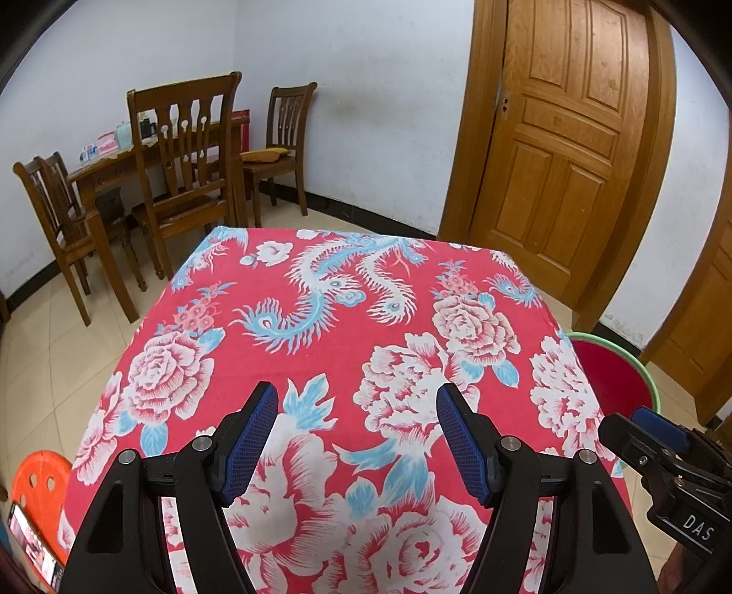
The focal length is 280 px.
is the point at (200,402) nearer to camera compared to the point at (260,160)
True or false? true
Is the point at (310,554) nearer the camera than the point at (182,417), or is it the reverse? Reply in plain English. The point at (310,554) is in front.
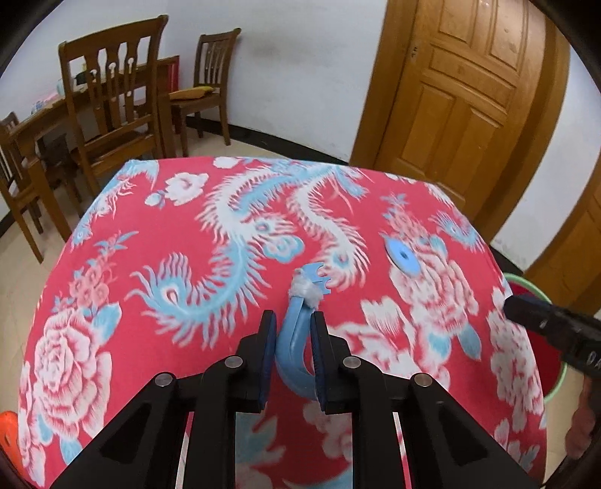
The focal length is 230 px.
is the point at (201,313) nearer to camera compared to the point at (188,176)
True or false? true
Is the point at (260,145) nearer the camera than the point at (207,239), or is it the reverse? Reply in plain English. The point at (207,239) is in front.
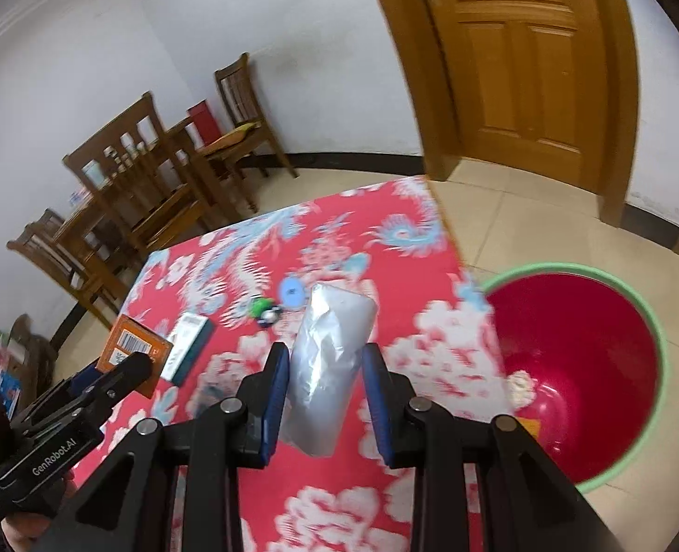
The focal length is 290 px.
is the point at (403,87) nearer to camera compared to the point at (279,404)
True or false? false
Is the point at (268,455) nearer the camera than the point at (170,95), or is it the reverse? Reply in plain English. The point at (268,455) is in front.
